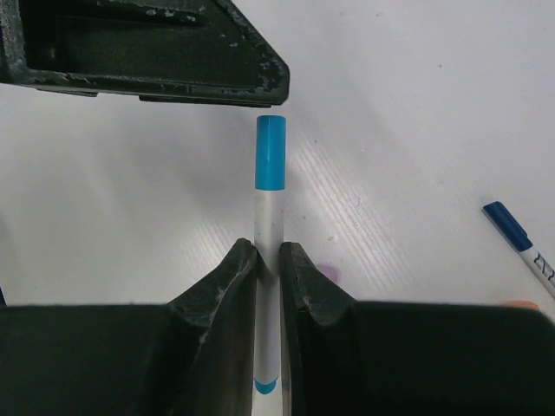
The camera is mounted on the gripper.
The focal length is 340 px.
What depth does the camera see the spot at column 295, row 111 at? Answer in a sentence.
It's roughly 31.0 centimetres from the lens.
How far back from the lens is the pen near column 268, row 227? Tell me briefly.
About 13.8 centimetres.
Q: distance between the pen near column 268, row 227 and the spot at column 534, row 269? Tell me briefly.
~22.5 centimetres
Which is nearer in depth, the spot at column 222, row 171 or the spot at column 534, row 269? Tell me briefly.
Closer: the spot at column 534, row 269
How much distance separates the camera from the spot at column 342, row 296? Answer in a sentence.
It's 8.5 centimetres away.
Distance of the spot at column 22, row 256 from the lens? Tell me briefly.
Estimated at 34.3 centimetres.
How far does the spot at column 290, row 135 lie from the point of view of this shot? Tell me briefly.
Maybe 30.7 centimetres.
